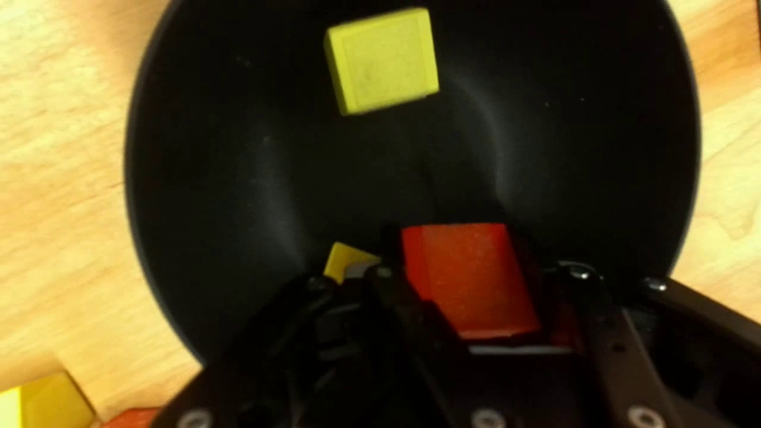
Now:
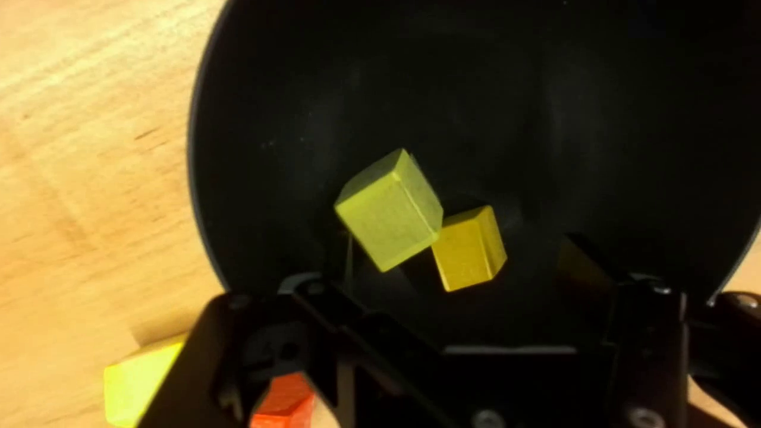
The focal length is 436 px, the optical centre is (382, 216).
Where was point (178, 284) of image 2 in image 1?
[20, 324]
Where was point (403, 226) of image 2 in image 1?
moved
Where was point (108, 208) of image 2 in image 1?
out of view
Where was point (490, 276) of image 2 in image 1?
moved
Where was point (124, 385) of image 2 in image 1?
out of view
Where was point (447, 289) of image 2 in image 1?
moved
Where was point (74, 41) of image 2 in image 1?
out of view
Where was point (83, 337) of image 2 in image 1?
out of view
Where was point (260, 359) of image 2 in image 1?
on the gripper
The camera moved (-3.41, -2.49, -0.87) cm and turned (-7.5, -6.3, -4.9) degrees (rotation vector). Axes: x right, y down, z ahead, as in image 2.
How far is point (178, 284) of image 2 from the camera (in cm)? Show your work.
Match in image 1: (20, 324)
Lens distortion: small
Corrected for the turn = (20, 324) rotated by (7.5, 6.3, 4.9) degrees = (95, 233)
Disparity in x = 95 - 178 = -83 px
Pixels from centre = 95 - 382 = -287 px
Depth = (focal length · move right - pixels from centre · move ahead) / disparity = (436 · (-3.41) - (-287) · (-0.87)) / (-83) = (-1486.76 - 249.69) / (-83) = -1736.45 / (-83) = 20.9 cm
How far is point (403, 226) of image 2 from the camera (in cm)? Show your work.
Match in image 1: it moved, so can't triangulate
Depth by eye ≈ 15.6 cm
